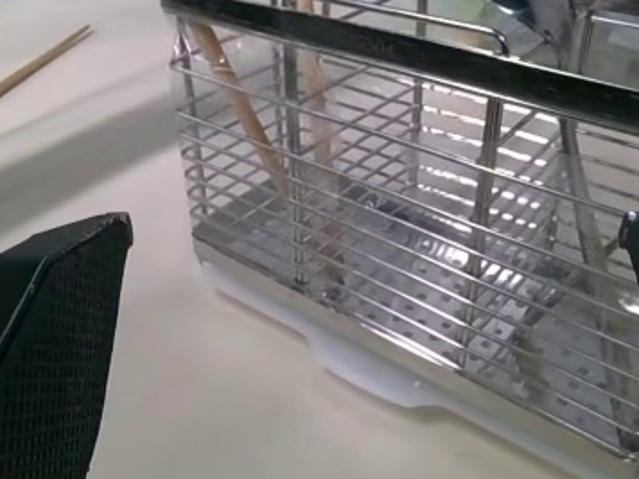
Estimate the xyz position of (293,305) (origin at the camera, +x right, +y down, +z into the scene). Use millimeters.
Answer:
(-11, 27, 290)

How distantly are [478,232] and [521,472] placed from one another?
9.1cm

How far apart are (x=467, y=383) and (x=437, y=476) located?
0.109 feet

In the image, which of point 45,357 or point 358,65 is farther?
point 358,65

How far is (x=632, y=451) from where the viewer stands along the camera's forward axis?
22.8cm

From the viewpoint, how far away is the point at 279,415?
0.269 m

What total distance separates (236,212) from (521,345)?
12.1 cm

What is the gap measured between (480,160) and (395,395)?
3.94 inches

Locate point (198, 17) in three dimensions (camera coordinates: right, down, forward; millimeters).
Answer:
(-41, -75, 233)

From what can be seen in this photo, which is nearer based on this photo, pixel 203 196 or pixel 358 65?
pixel 358 65

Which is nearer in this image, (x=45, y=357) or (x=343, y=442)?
(x=45, y=357)

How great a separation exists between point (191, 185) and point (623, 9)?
17.3 cm

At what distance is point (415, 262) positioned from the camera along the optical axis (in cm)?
23.7

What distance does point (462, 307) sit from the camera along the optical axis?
234 mm

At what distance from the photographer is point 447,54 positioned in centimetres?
17.8

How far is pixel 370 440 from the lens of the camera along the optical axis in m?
0.261

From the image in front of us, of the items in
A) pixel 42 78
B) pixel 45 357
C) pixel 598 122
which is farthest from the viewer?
pixel 42 78

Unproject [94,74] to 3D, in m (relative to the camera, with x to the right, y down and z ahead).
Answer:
(-0.182, -0.134, 0.555)

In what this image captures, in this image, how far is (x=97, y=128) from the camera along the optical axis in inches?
18.72

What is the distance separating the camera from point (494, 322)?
0.230 meters

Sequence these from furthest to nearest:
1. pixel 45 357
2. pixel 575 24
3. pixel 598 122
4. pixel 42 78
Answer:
pixel 42 78 > pixel 575 24 > pixel 598 122 > pixel 45 357

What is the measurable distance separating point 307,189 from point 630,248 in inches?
6.36

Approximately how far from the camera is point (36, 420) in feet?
0.222
